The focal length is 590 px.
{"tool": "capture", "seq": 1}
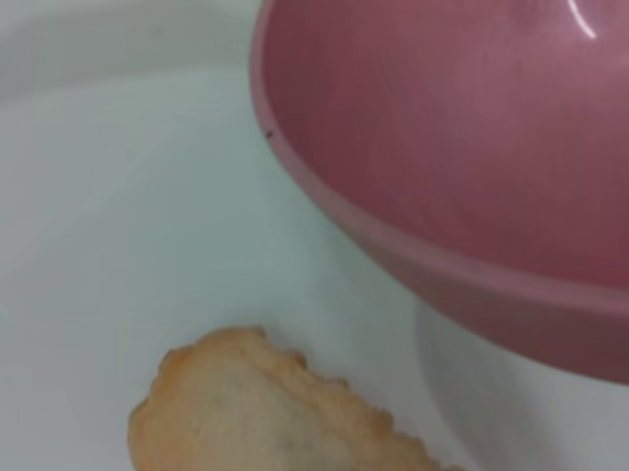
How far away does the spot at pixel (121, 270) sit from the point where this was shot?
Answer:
I'd say 23.4 centimeters.
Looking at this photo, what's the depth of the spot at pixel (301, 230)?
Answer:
Roughly 24.9 centimeters from the viewpoint.
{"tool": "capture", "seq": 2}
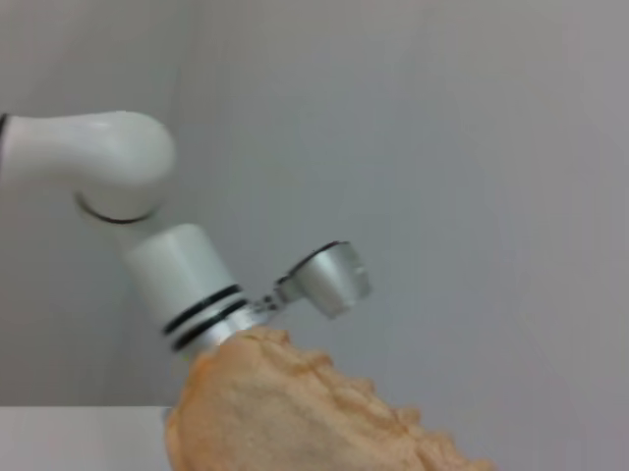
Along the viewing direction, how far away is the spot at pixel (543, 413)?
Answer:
54.8 centimeters or so.
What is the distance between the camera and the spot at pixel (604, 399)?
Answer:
Close to 51.2 centimeters.
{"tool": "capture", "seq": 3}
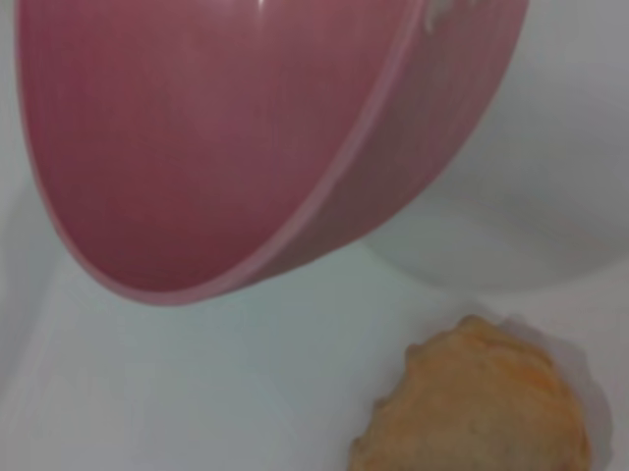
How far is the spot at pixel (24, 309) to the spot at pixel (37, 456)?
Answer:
approx 7.5 centimeters
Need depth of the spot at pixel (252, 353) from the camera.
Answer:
Maybe 23.9 centimeters.
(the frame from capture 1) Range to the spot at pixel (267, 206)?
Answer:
That's 25.4 centimeters.
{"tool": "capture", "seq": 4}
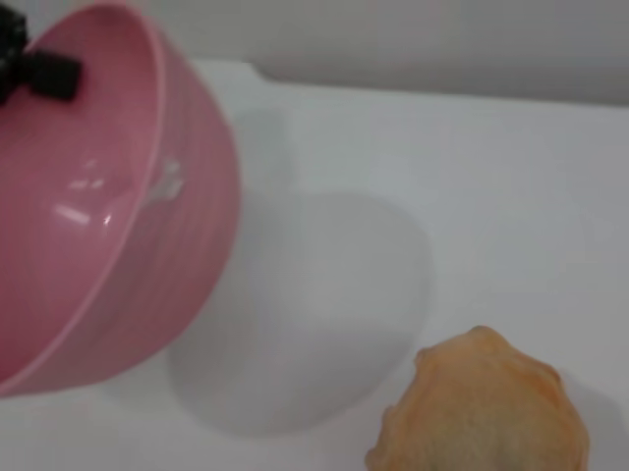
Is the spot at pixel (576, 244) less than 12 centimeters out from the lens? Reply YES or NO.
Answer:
NO
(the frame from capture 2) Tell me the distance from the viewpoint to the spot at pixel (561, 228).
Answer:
That's 56.0 centimeters.
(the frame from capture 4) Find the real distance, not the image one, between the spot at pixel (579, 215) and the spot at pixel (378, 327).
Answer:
11.3 centimeters
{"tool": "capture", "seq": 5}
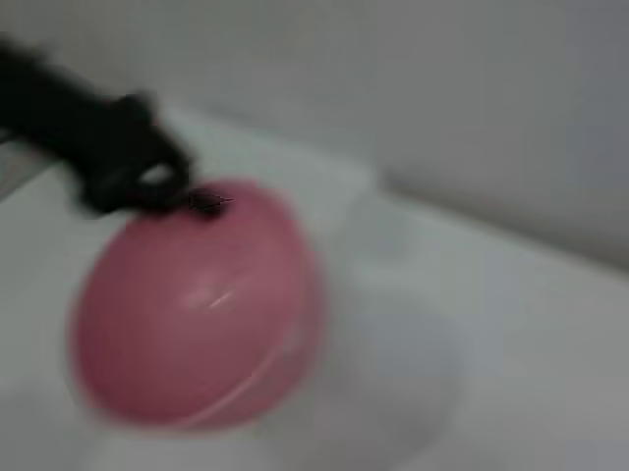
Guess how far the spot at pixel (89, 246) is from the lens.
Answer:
Around 59.7 centimeters.
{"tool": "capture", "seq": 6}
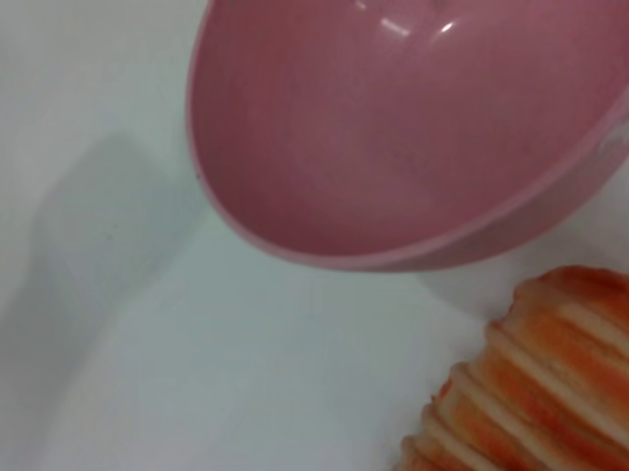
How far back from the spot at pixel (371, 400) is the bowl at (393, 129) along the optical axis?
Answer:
Just about 3.9 centimeters.
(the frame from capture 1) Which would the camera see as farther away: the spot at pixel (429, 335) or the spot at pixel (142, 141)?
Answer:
The spot at pixel (142, 141) lies farther out.
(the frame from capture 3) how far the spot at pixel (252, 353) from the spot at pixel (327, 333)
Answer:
Just about 3.4 centimeters.
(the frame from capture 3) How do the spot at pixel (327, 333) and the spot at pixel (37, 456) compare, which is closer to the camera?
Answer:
The spot at pixel (327, 333) is closer.
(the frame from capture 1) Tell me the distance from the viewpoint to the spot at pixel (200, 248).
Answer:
That's 24.1 centimeters.
